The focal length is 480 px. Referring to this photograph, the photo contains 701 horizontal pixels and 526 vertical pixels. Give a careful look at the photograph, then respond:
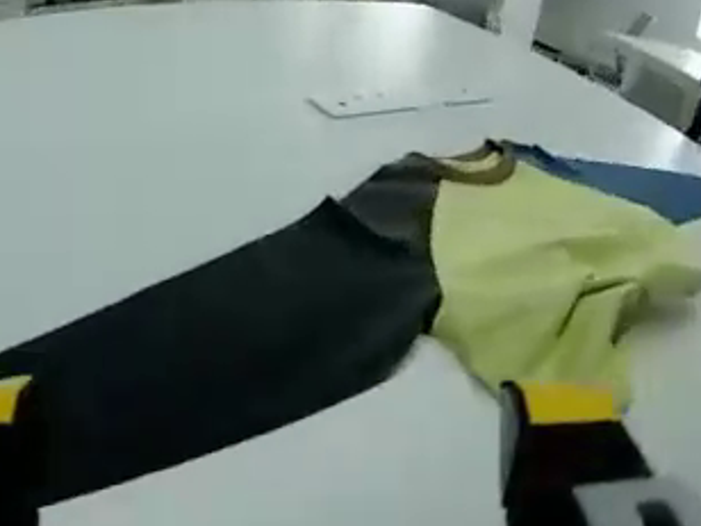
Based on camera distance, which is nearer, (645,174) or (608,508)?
(608,508)

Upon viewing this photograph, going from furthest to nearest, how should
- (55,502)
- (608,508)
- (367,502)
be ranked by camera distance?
1. (367,502)
2. (55,502)
3. (608,508)

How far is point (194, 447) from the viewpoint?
0.671ft

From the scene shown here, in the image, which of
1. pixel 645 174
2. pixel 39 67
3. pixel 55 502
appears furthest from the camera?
pixel 645 174

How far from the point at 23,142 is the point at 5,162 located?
4.0cm

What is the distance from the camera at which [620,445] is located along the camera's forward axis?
0.085 m

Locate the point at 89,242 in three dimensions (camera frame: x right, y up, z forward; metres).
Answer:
(-0.173, 0.010, 0.289)

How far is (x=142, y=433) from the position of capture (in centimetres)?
20.1

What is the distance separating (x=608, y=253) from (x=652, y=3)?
16.068ft

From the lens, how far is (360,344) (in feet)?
0.890

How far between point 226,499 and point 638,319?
1.041 ft

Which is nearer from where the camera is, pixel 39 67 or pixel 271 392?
pixel 271 392

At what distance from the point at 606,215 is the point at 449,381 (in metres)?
0.278

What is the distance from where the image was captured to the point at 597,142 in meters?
0.629

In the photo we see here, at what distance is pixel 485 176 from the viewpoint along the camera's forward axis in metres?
0.453

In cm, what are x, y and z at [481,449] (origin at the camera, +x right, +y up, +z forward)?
(7.2, -10.0, 23.6)

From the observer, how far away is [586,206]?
0.443 m

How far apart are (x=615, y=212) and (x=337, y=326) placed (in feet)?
1.092

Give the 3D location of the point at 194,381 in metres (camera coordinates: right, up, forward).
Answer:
(-0.077, -0.062, 0.231)

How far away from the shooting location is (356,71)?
655 millimetres

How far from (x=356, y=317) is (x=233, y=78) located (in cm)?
40.0

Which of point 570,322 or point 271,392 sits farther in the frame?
point 570,322

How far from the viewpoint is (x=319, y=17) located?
0.910 m
